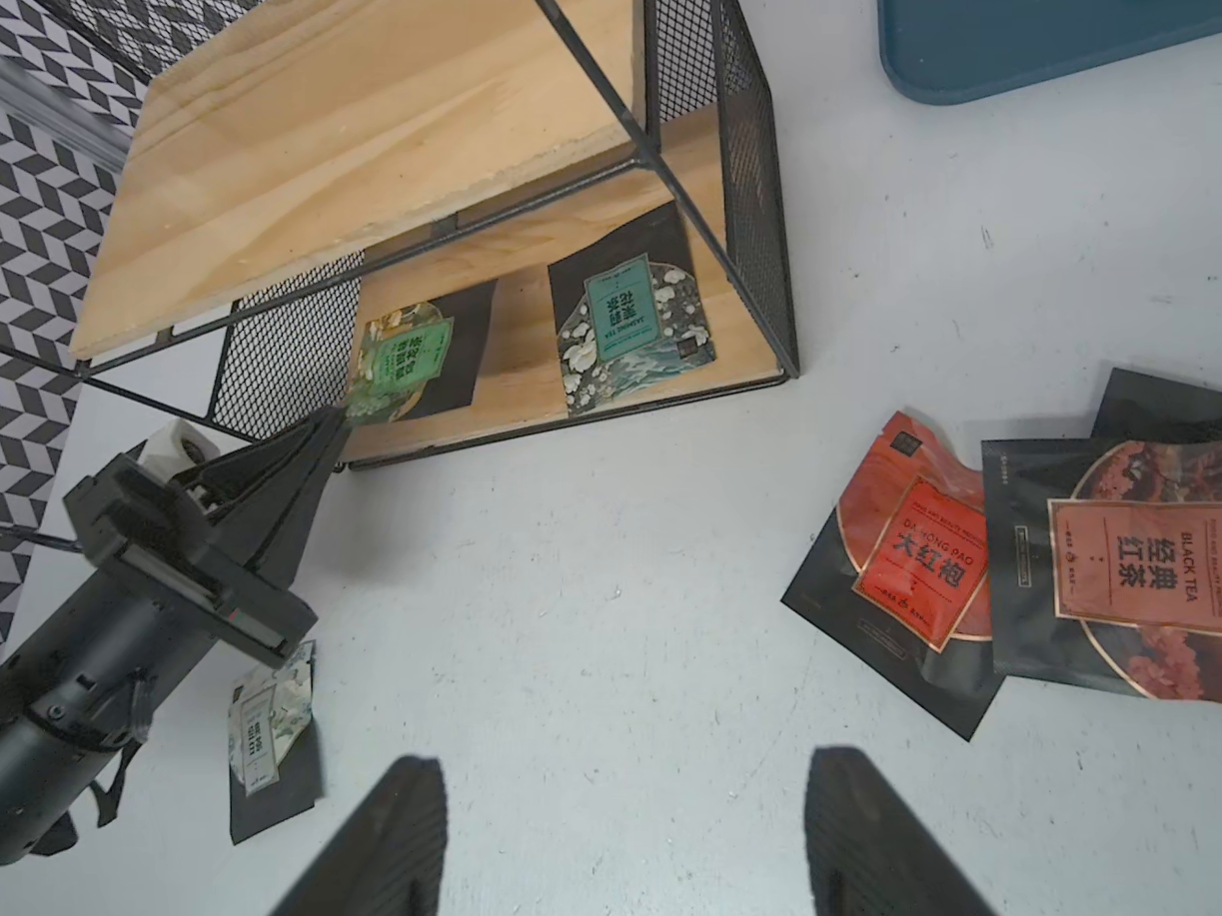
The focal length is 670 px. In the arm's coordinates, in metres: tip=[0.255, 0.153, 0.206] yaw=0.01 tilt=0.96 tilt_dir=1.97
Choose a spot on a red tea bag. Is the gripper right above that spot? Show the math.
Red tea bag: pixel (910, 562)
Going straight down, the gripper lands at: (820, 725)
Error right in the image: about 0.041 m
Error up in the image: about 0.053 m
Image right, in the arm's axes = (cos(yaw), sin(yaw)) = (cos(0.01), sin(0.01)) = (1.000, 0.010)
Image up, in the arm's axes = (-sin(yaw), cos(yaw)) = (-0.010, 1.000)
Move = error right * image right + error up * image up = 0.041 * (1.000, 0.010) + 0.053 * (-0.010, 1.000) = (0.040, 0.053) m
Target = tip + move = (0.255, 0.153) + (0.040, 0.053) = (0.295, 0.206) m
Length of the move = sqrt(0.040^2 + 0.053^2) = 0.066 m
Lined up (within 0.02 m)? 0.066 >= 0.02, so no
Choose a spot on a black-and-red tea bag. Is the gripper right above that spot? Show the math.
Black-and-red tea bag: pixel (1161, 577)
Going straight down, the gripper lands at: (820, 725)
Error right in the image: about 0.110 m
Error up in the image: about 0.042 m
Image right, in the arm's axes = (cos(yaw), sin(yaw)) = (cos(0.01), sin(0.01)) = (1.000, 0.010)
Image up, in the arm's axes = (-sin(yaw), cos(yaw)) = (-0.010, 1.000)
Move = error right * image right + error up * image up = 0.110 * (1.000, 0.010) + 0.042 * (-0.010, 1.000) = (0.110, 0.043) m
Target = tip + move = (0.255, 0.153) + (0.110, 0.043) = (0.365, 0.196) m
Length of the move = sqrt(0.110^2 + 0.043^2) = 0.118 m
Lined up (within 0.02 m)? 0.118 >= 0.02, so no
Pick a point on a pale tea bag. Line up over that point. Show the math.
Pale tea bag: pixel (270, 716)
Going straight down, the gripper lands at: (820, 725)
Error right in the image: about -0.300 m
Error up in the image: about -0.004 m
Image right, in the arm's axes = (cos(yaw), sin(yaw)) = (cos(0.01), sin(0.01)) = (1.000, 0.010)
Image up, in the arm's axes = (-sin(yaw), cos(yaw)) = (-0.010, 1.000)
Move = error right * image right + error up * image up = -0.300 * (1.000, 0.010) + (-0.004) * (-0.010, 1.000) = (-0.300, -0.007) m
Target = tip + move = (0.255, 0.153) + (-0.300, -0.007) = (-0.045, 0.146) m
Length of the move = sqrt((-0.300)^2 + (-0.007)^2) = 0.300 m
Lined up before moving (within 0.02 m)? 0.300 >= 0.02, so no
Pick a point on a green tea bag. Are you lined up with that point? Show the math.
Green tea bag: pixel (405, 366)
Going straight down, the gripper lands at: (820, 725)
Error right in the image: about -0.211 m
Error up in the image: about 0.178 m
Image right, in the arm's axes = (cos(yaw), sin(yaw)) = (cos(0.01), sin(0.01)) = (1.000, 0.010)
Image up, in the arm's axes = (-sin(yaw), cos(yaw)) = (-0.010, 1.000)
Move = error right * image right + error up * image up = -0.211 * (1.000, 0.010) + 0.178 * (-0.010, 1.000) = (-0.213, 0.176) m
Target = tip + move = (0.255, 0.153) + (-0.213, 0.176) = (0.042, 0.329) m
Length of the move = sqrt((-0.213)^2 + 0.176^2) = 0.276 m
Lined up (within 0.02 m)? 0.276 >= 0.02, so no
